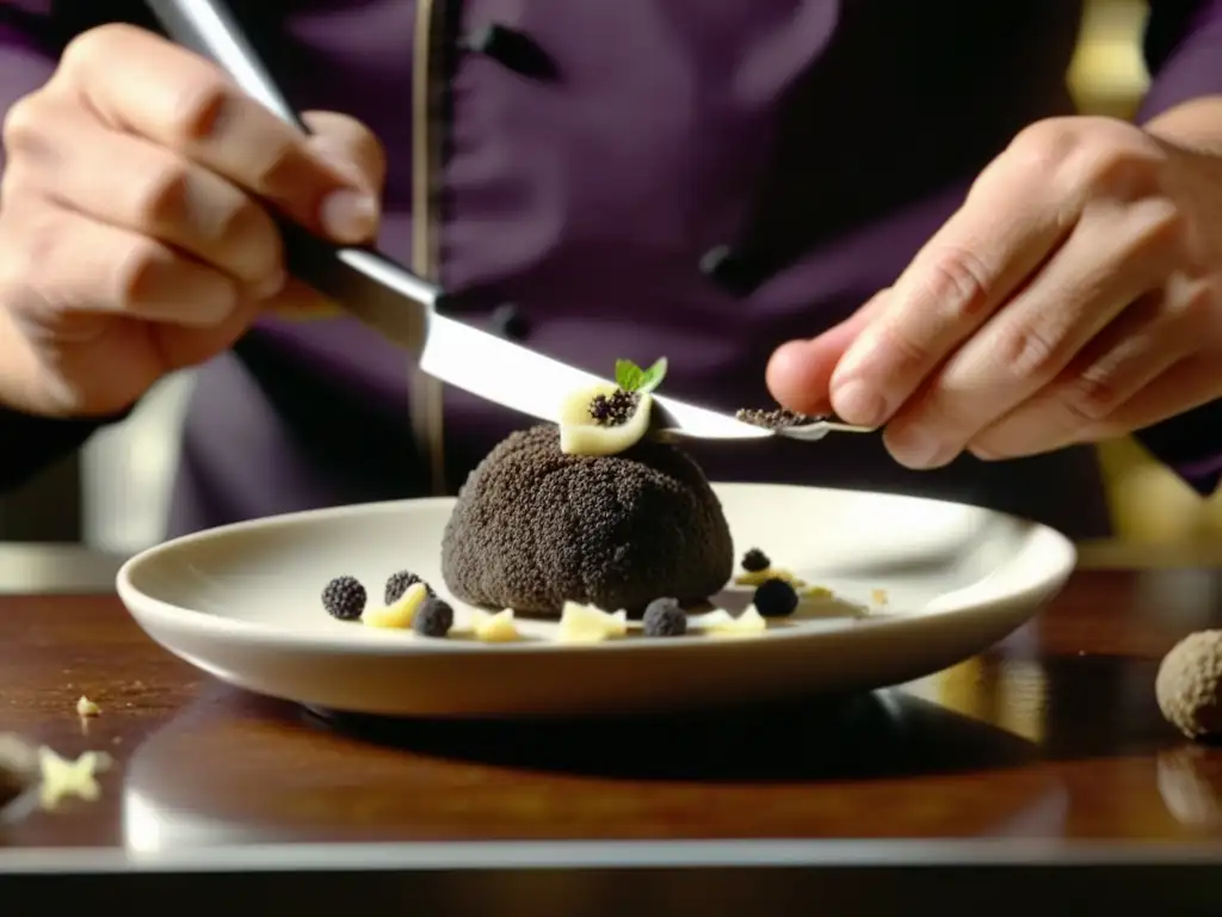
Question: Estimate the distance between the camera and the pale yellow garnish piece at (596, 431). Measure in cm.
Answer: 78.3

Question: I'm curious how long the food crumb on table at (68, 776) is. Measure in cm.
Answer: 1.8

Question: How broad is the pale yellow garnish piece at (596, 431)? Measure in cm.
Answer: 2.7

